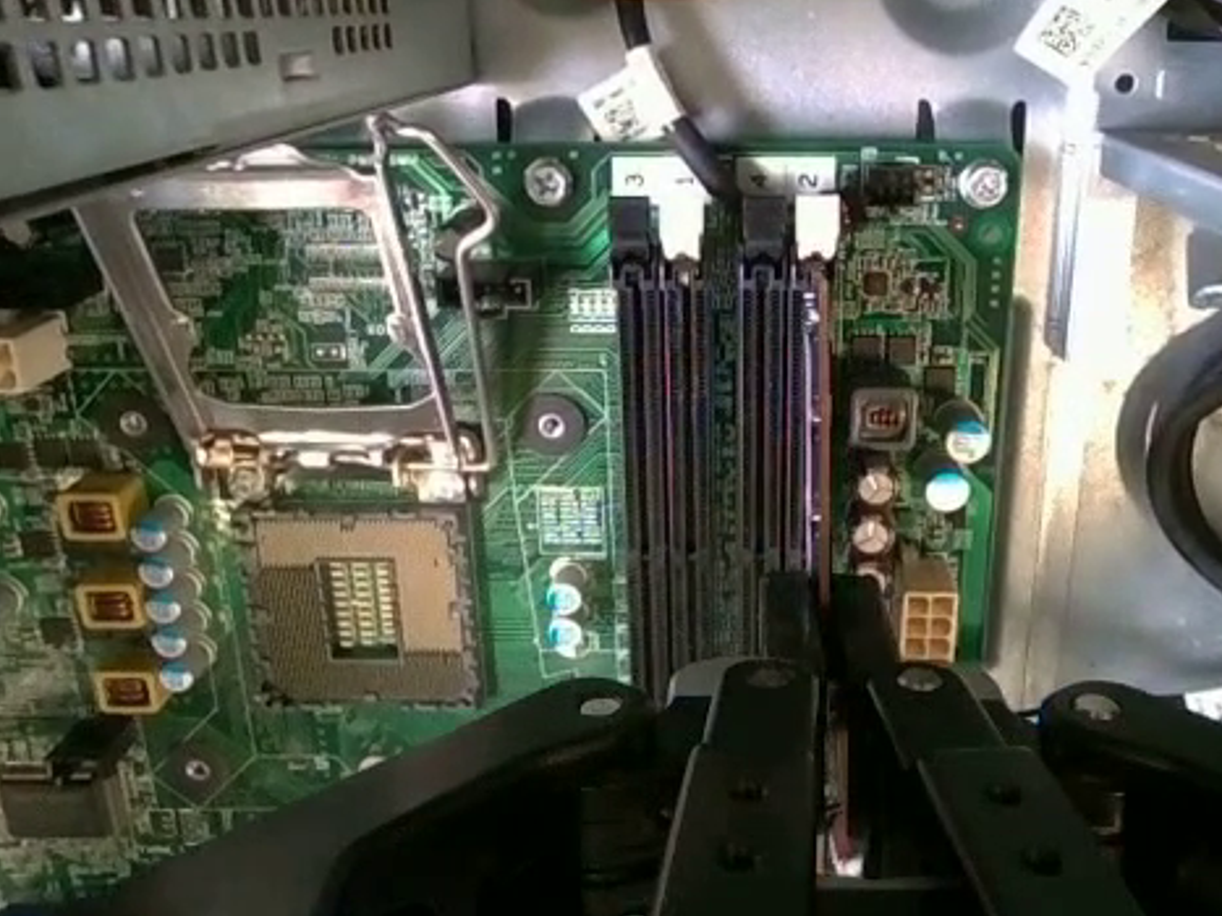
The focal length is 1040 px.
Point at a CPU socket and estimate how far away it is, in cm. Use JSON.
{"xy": [362, 605], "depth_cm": 19.4}
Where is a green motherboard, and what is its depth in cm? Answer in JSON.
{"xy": [553, 365], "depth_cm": 18.1}
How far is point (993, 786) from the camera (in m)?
0.092
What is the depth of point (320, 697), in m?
0.198
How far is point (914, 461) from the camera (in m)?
0.185
